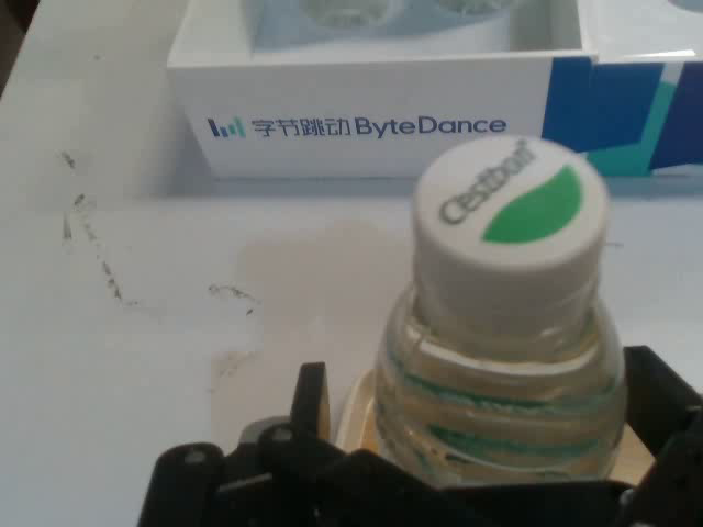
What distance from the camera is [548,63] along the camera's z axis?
0.971ft

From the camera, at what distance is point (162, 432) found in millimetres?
302

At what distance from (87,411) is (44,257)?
10.3cm

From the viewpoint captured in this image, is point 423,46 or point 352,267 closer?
point 352,267

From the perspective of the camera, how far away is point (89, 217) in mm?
382

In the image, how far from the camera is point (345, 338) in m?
0.317

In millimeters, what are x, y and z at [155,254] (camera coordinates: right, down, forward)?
(-107, -5, 361)

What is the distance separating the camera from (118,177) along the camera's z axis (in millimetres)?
398

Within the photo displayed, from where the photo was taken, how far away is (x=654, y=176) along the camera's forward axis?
0.347 m

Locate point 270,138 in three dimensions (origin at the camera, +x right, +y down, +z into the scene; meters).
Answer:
(-0.044, -0.066, 0.355)

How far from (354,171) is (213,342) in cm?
12.1

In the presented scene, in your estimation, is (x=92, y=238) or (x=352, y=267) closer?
(x=352, y=267)

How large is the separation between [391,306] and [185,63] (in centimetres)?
15.4

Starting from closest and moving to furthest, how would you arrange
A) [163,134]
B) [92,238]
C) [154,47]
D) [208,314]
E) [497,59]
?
1. [497,59]
2. [208,314]
3. [92,238]
4. [163,134]
5. [154,47]

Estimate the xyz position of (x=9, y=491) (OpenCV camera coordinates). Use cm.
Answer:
(-15.1, 10.1, 29.6)

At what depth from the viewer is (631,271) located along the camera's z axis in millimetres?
319

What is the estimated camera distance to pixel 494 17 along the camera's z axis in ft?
1.423

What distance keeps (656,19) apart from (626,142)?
0.058 meters

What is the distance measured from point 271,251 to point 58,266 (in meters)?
0.118

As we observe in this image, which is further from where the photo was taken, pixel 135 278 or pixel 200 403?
pixel 135 278

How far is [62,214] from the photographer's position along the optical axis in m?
0.387

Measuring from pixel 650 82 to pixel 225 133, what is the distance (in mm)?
208

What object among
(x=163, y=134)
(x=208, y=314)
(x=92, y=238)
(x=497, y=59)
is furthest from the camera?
(x=163, y=134)
